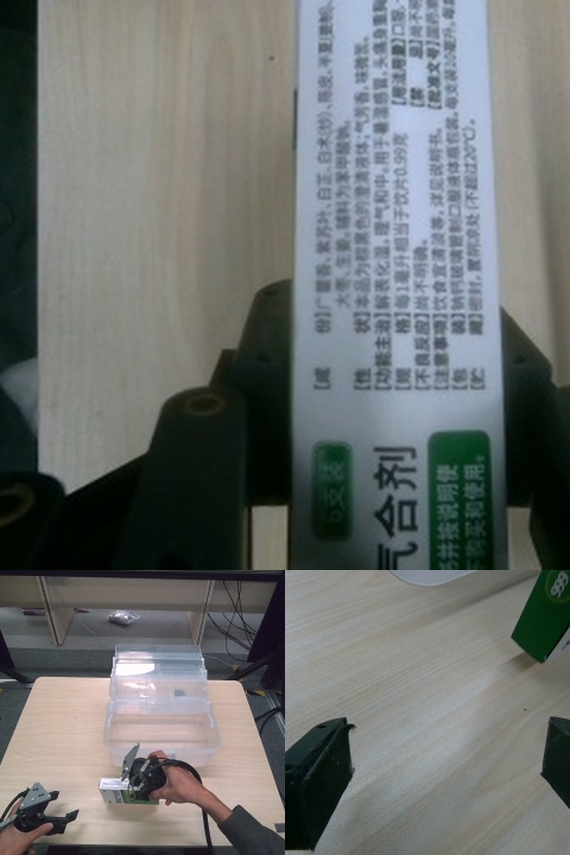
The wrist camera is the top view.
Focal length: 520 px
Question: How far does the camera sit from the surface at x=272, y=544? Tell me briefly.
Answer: Around 6.2 inches.

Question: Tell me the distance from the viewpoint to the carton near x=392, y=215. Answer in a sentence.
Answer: The carton near x=392, y=215 sits about 2.9 inches away.

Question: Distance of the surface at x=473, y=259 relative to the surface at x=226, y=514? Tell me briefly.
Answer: About 1.9 inches.

